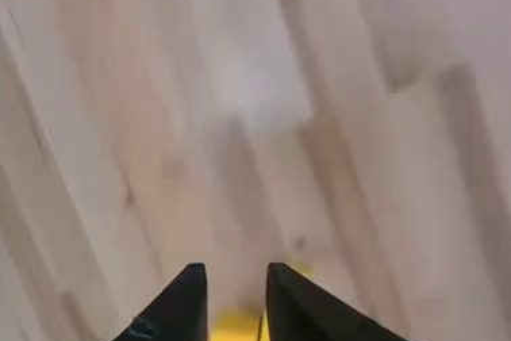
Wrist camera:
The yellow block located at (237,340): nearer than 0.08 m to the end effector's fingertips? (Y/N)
N

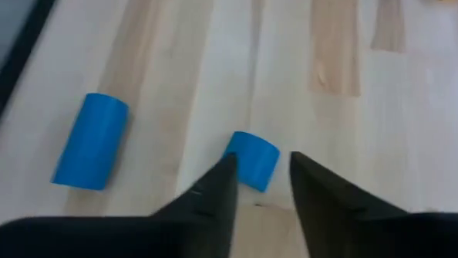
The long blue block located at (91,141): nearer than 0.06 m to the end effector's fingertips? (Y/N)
N

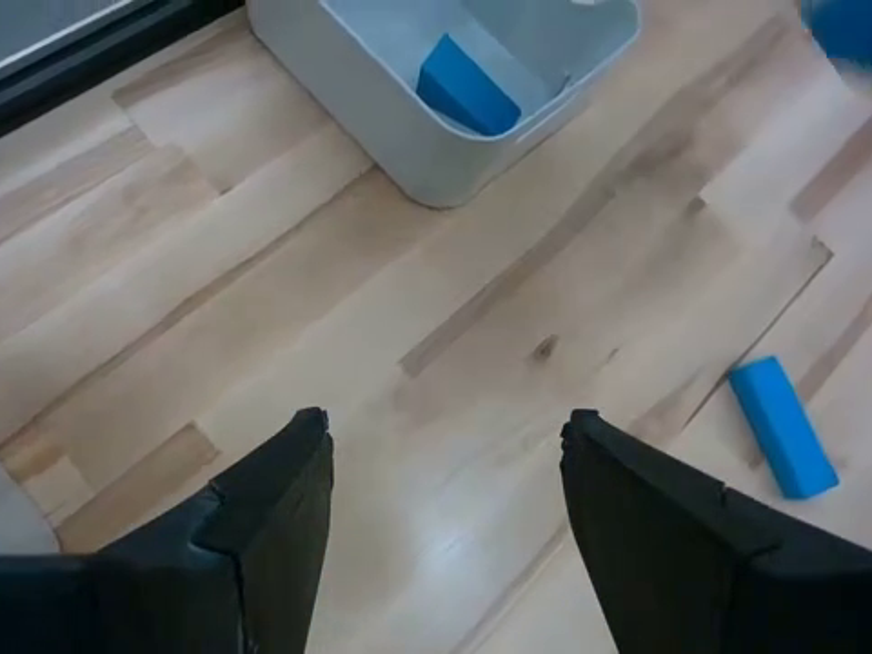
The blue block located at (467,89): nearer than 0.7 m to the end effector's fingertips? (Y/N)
Y

